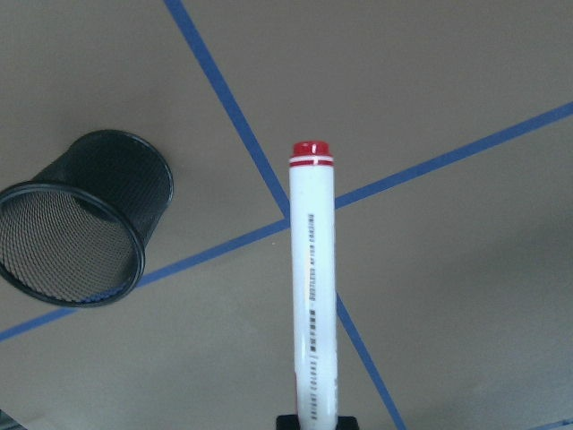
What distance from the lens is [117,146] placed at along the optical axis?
0.958 feet

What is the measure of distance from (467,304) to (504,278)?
4.1 centimetres

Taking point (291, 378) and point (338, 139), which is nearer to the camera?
point (338, 139)

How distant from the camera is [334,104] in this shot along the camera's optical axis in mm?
299

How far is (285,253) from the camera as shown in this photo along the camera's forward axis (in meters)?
0.365

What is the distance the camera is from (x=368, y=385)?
0.451 meters

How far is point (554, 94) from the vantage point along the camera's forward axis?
0.976ft

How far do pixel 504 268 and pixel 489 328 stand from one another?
0.240 feet

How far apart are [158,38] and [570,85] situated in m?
0.289

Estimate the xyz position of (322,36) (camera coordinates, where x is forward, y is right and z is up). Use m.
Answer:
(0.277, 0.024, 0.120)

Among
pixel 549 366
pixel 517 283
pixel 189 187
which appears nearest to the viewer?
pixel 189 187

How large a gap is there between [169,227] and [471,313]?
29.3cm

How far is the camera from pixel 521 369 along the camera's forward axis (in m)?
0.441

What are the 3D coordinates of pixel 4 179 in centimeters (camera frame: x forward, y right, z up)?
(32.8, -22.3, 2.9)

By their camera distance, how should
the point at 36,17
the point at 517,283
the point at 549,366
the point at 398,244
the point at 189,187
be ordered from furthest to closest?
1. the point at 549,366
2. the point at 517,283
3. the point at 398,244
4. the point at 189,187
5. the point at 36,17

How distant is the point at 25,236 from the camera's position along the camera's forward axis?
0.260 meters

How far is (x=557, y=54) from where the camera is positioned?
283mm

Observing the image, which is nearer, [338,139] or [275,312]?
[338,139]

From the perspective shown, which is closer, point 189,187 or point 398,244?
point 189,187

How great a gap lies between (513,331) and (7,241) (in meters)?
0.439

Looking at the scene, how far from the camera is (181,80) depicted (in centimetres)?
29.0

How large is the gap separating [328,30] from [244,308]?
0.252 meters

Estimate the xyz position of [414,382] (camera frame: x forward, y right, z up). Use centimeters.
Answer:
(45.0, 13.9, -17.9)
